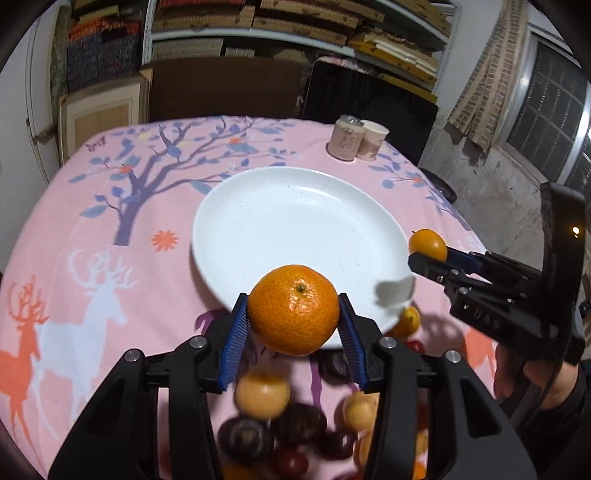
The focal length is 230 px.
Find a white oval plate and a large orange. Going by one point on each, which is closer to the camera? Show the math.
White oval plate: at (261, 220), depth ≈ 28.1 cm
Large orange: at (292, 304), depth ≈ 9.8 cm
Depths: 9.8 < 28.1
Closer: large orange
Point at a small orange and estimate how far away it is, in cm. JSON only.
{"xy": [425, 242], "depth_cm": 17.6}
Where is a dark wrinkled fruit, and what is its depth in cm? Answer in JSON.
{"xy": [236, 432], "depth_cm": 11.5}
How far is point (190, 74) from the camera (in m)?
0.854
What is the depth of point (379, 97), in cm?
110.1
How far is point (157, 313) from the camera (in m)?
0.180
